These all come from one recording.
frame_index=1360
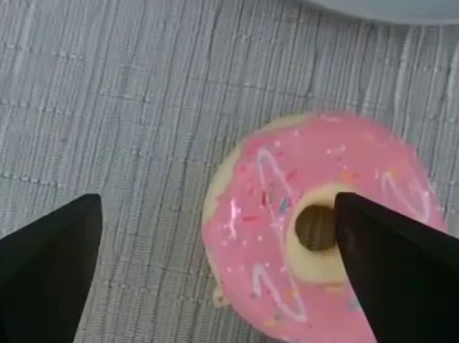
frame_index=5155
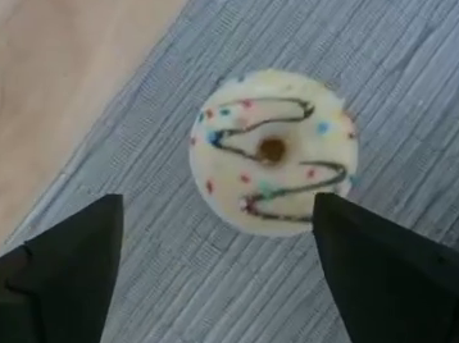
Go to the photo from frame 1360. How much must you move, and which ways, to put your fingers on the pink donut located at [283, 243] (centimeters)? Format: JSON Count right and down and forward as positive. {"right_cm": 2.2, "down_cm": 2.2, "forward_cm": 2.0}
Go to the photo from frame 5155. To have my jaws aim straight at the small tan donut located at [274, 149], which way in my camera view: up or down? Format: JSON {"value": "up"}
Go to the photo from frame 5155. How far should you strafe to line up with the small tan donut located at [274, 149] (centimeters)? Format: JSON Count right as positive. {"right_cm": 1.7}
